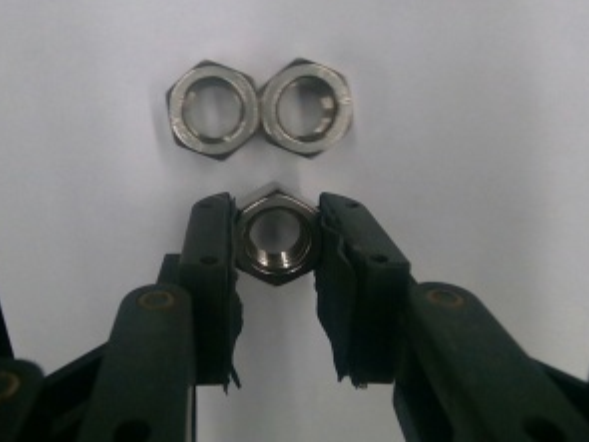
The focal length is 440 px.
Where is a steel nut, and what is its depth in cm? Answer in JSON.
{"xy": [208, 77], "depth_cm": 10.2}
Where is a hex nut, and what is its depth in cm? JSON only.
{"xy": [278, 265], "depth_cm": 9.7}
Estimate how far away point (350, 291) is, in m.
0.075
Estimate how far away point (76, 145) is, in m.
0.113
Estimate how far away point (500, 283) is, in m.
0.122
